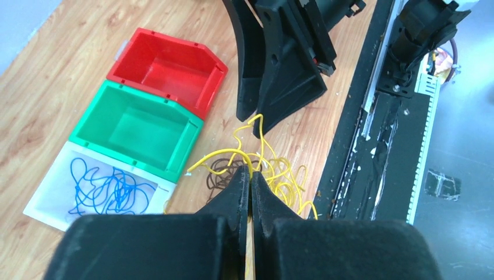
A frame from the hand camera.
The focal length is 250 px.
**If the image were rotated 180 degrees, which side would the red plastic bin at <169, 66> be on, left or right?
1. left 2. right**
2

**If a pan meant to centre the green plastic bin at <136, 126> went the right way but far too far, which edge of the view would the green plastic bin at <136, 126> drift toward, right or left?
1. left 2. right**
2

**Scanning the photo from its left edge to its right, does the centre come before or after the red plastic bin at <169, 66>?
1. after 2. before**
1

